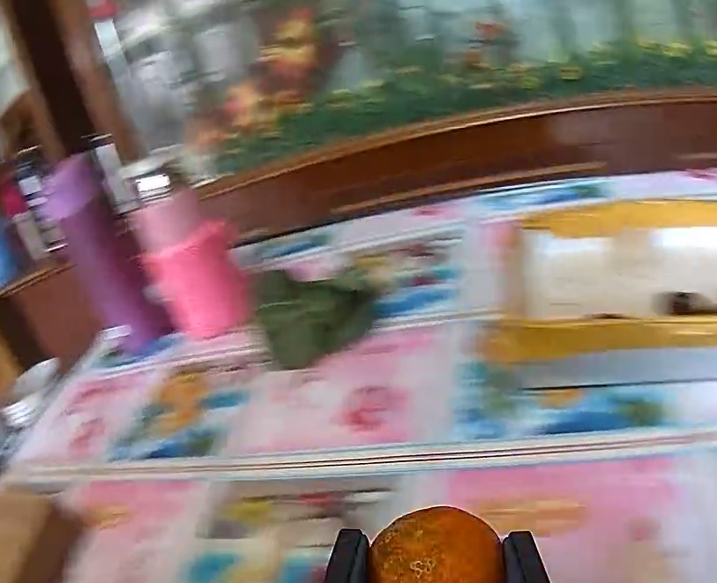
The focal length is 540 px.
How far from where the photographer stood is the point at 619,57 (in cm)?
111.8

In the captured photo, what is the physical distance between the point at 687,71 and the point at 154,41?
1.376 m

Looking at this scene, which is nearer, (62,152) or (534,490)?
(534,490)

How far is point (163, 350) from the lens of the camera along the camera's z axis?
55.2 cm

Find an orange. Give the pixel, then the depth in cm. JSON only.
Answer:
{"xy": [436, 572], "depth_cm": 9.7}

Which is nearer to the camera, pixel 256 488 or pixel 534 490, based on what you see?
pixel 534 490

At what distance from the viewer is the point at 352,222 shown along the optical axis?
63.1 cm

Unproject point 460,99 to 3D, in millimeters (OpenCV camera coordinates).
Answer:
(234, -481, 1261)

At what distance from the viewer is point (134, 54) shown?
1385mm

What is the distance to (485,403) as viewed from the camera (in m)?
0.314

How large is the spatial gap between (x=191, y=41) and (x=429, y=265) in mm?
1200

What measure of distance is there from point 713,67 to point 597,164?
0.404 m

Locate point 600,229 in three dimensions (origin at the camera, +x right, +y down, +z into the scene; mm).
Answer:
(199, -58, 422)

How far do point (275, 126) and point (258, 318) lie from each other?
108.3cm

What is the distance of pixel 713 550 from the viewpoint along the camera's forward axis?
17.6cm

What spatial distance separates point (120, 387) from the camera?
512 mm

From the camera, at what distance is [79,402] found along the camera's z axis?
20.51 inches

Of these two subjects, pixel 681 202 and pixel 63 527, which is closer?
pixel 63 527
